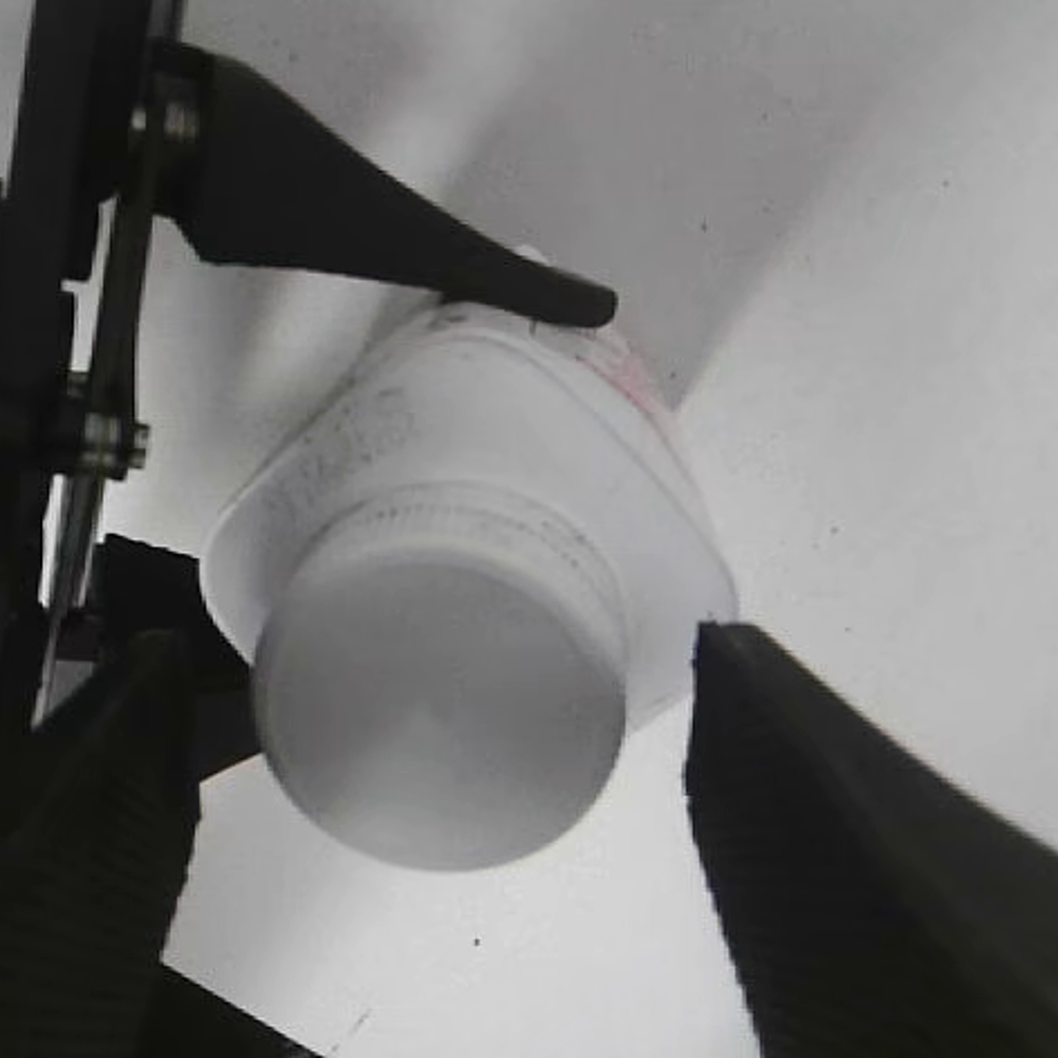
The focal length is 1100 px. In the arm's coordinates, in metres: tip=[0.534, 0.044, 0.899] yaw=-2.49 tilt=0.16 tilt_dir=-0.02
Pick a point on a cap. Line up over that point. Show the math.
Cap: pixel (440, 700)
Where the gripper would land: (445, 709)
Gap right in the image ≈ 0.000 m
Gap up in the image ≈ 0.004 m
Image right, in the arm's axes = (cos(yaw), sin(yaw)) = (cos(-2.49), sin(-2.49)) = (-0.795, -0.606)
Image up, in the arm's axes = (-sin(yaw), cos(yaw)) = (0.606, -0.795)
Move = gap right · image right + gap up · image up = 0.000 · (-0.795, -0.606) + 0.004 · (0.606, -0.795) = (0.002, -0.003) m
Target = tip + move = (0.534, 0.044) + (0.002, -0.003) = (0.536, 0.041) m
Length of the move = √(0.002² + (-0.003)²) = 0.004 m
Lined up to begin with (within 0.02 m)? 0.004 < 0.02, so yes
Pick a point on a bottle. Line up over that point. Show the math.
Bottle: pixel (476, 433)
Where the gripper would land: (445, 709)
Gap right in the image ≈ 0.002 m
Gap up in the image ≈ 0.025 m
Image right, in the arm's axes = (cos(yaw), sin(yaw)) = (cos(-2.49), sin(-2.49)) = (-0.795, -0.606)
Image up, in the arm's axes = (-sin(yaw), cos(yaw)) = (0.606, -0.795)
Move = gap right · image right + gap up · image up = 0.002 · (-0.795, -0.606) + 0.025 · (0.606, -0.795) = (0.014, -0.021) m
Target = tip + move = (0.534, 0.044) + (0.014, -0.021) = (0.548, 0.023) m
Length of the move = √(0.014² + (-0.021)²) = 0.025 m
Lined up to begin with (within 0.02 m)? 0.025 ≥ 0.02, so no
